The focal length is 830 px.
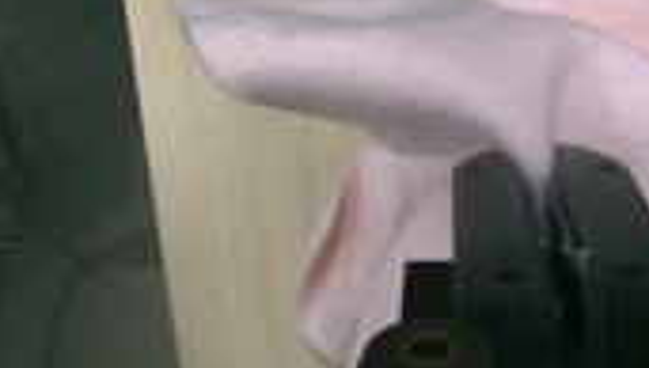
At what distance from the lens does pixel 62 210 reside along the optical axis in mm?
449

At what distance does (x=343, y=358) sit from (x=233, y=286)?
0.162 feet

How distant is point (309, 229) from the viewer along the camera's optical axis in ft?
0.984

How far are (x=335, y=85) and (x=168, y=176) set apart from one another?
0.211 meters

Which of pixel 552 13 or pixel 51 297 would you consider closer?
pixel 552 13

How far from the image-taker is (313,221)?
30.0 cm

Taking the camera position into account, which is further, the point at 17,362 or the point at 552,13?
the point at 17,362

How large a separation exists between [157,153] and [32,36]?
162 millimetres

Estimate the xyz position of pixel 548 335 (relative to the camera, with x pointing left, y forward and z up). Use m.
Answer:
(-0.022, 0.079, -0.015)

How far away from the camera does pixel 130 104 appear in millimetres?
442

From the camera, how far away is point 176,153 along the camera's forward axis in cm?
32.3

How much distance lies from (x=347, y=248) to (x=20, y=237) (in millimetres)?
215

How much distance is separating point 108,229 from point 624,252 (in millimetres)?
399

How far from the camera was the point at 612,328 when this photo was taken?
74mm

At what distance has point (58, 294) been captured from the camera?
436mm

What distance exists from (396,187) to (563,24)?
0.155m

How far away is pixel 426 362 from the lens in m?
0.068

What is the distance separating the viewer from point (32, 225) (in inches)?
17.46

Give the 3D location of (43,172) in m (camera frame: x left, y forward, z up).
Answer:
(0.139, 0.444, 0.006)

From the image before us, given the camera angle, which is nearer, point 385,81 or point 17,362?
point 385,81

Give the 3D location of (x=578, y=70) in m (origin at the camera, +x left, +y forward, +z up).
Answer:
(-0.040, 0.124, 0.018)
